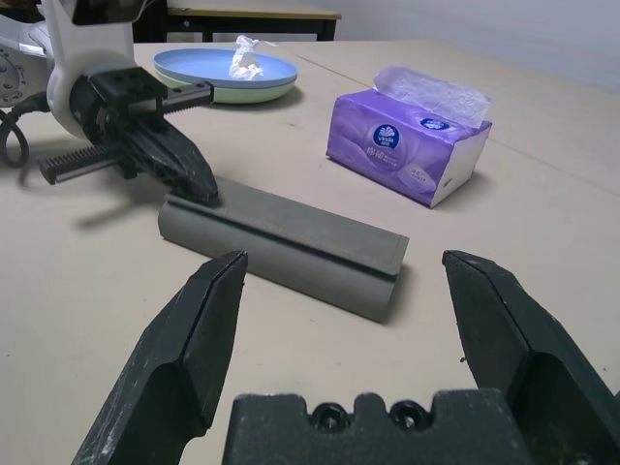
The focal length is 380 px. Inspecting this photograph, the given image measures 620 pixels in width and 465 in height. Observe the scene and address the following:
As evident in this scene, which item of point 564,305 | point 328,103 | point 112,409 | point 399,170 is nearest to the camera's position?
point 112,409

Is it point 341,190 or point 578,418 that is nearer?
point 578,418

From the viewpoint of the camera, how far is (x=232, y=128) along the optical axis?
0.42m

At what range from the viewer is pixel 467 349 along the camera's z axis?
0.346 feet

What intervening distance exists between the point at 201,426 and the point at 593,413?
0.08 metres

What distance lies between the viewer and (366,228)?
248mm

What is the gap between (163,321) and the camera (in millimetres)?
87

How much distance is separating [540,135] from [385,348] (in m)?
0.50

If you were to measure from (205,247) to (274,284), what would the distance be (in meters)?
0.05

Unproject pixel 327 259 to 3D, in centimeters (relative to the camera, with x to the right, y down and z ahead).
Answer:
(1.3, 1.6, 22.2)

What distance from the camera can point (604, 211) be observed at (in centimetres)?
37.1

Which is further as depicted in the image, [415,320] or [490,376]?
[415,320]

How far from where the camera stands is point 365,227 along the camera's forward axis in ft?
0.82

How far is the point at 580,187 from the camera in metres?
0.41

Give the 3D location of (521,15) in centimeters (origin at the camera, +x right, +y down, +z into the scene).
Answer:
(69.5, -70.0, 122.5)

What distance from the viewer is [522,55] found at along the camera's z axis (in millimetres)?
1245

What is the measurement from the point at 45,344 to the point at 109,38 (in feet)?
0.64

